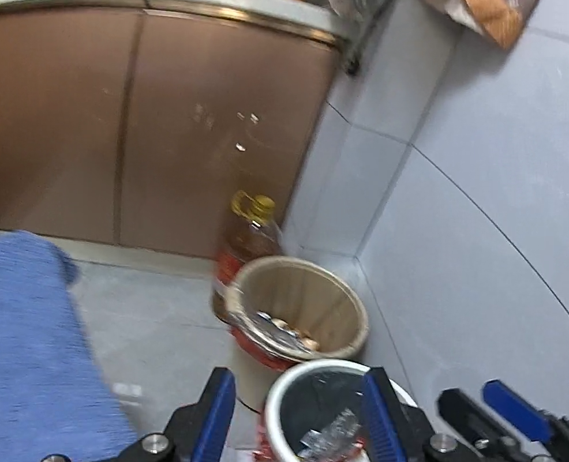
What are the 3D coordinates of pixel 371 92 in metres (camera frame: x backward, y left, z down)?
(-0.615, -0.157, -0.263)

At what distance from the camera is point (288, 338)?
1.934 ft

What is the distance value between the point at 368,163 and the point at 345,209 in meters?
0.115

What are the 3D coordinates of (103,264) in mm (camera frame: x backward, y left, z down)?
(-976, 552, 86)

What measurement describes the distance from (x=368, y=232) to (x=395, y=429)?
739mm

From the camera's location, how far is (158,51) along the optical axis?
2.227ft

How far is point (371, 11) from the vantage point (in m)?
0.562

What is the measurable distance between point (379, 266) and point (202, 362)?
0.482 m

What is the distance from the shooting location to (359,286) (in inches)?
30.85

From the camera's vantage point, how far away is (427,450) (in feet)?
0.213

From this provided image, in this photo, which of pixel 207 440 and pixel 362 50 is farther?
pixel 362 50

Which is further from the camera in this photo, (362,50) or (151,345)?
(151,345)

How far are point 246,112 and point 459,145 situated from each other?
1.554 ft

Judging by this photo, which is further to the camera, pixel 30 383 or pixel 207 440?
pixel 30 383

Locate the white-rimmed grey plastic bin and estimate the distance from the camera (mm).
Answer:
(290, 457), 369 mm

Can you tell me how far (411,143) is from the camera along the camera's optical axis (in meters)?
0.680

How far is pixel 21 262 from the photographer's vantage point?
0.314 metres

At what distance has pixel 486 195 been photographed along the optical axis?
1.495 feet
